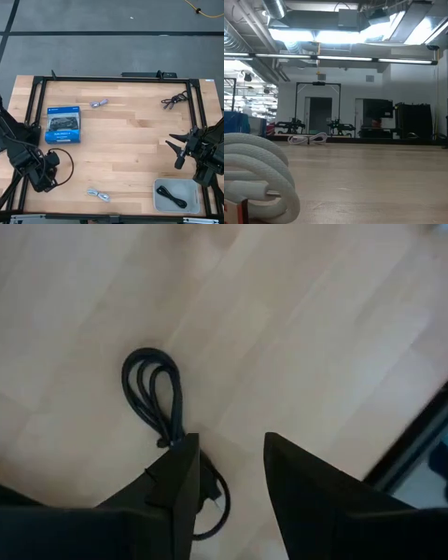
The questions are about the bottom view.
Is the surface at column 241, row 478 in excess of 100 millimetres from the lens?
yes
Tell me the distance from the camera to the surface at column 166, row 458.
Close to 81 millimetres.
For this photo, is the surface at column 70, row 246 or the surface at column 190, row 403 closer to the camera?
The surface at column 70, row 246 is the nearer one.
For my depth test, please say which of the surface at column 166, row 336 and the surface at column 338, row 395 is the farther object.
It's the surface at column 338, row 395.
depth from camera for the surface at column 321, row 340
211 millimetres.
